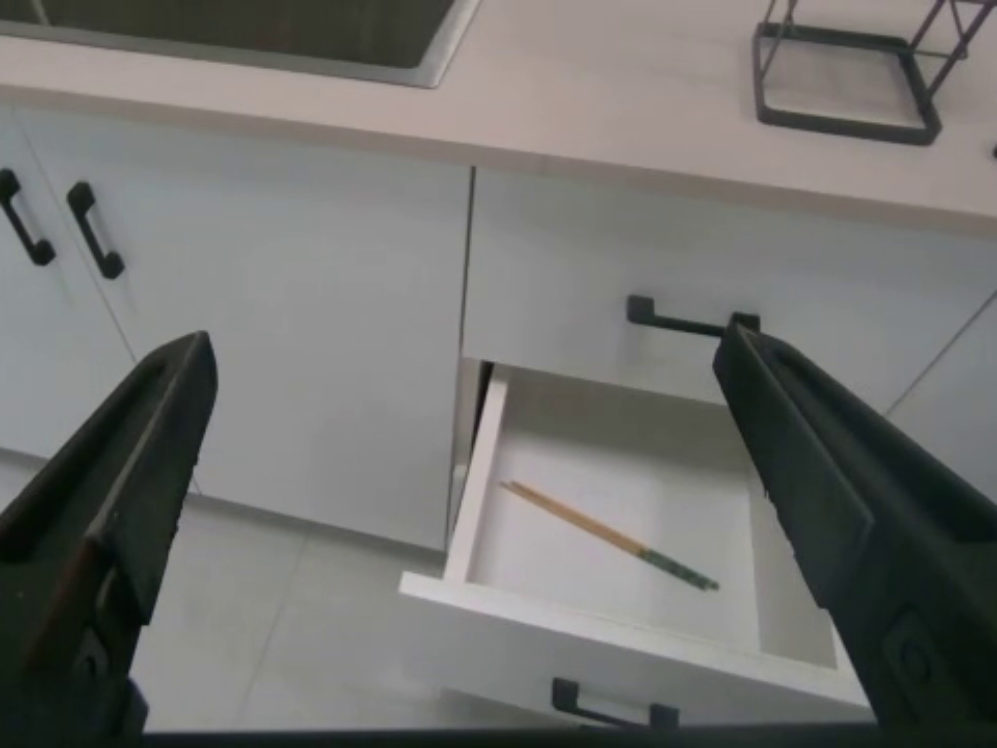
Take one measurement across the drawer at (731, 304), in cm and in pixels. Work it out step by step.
Actual span ≈ 37.7 cm
Opposite edges: (470, 266), (952, 337)
Span in pixels = sqrt((952 - 470)^2 + (337 - 266)^2) = 487 px
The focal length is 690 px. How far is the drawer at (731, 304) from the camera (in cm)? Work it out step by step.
Distance from the camera = focal length * actual span / span in pixels = 690 * 37.7 / 487 = 53.4 cm
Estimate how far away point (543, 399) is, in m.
0.87
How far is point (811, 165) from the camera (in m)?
0.47
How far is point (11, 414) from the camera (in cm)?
102.2
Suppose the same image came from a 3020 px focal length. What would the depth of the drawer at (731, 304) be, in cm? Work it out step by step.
Distance from the camera = focal length * actual span / span in pixels = 3020 * 37.7 / 487 = 233.8 cm
